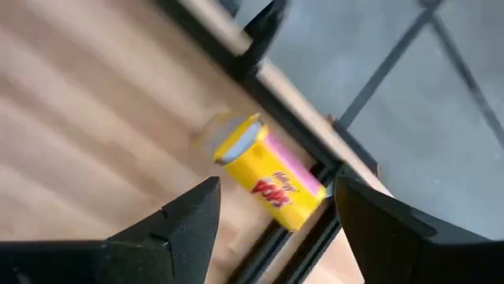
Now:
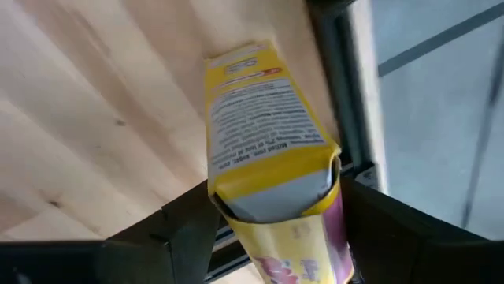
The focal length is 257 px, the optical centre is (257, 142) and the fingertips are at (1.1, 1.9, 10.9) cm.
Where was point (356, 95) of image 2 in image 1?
[300, 120]
